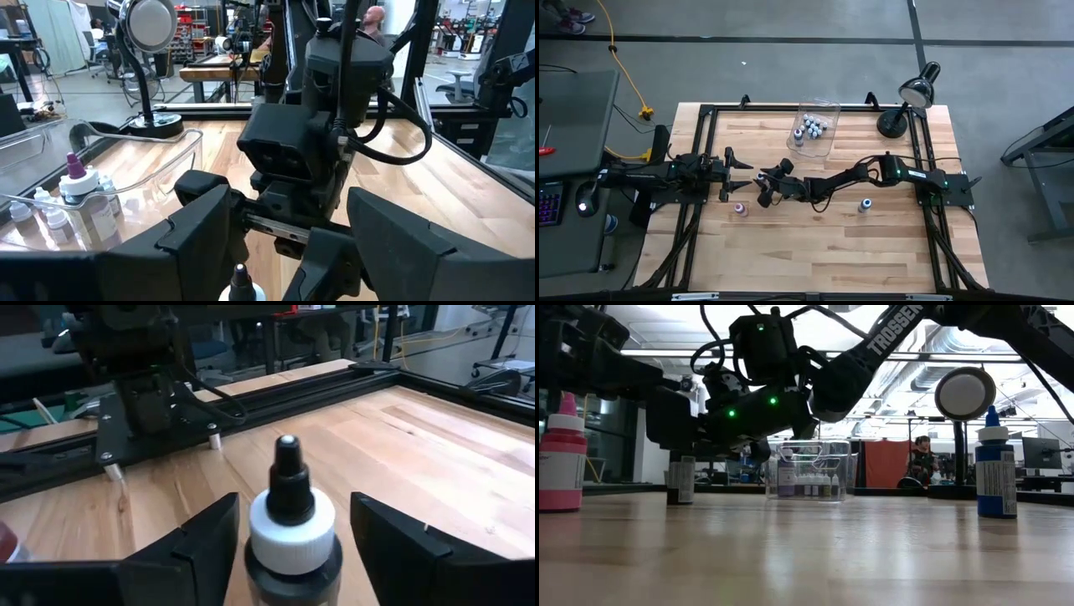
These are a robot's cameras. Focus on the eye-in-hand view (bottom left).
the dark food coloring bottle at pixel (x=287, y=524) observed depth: 8.4 cm
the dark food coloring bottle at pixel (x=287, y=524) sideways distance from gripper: left by 0.6 cm
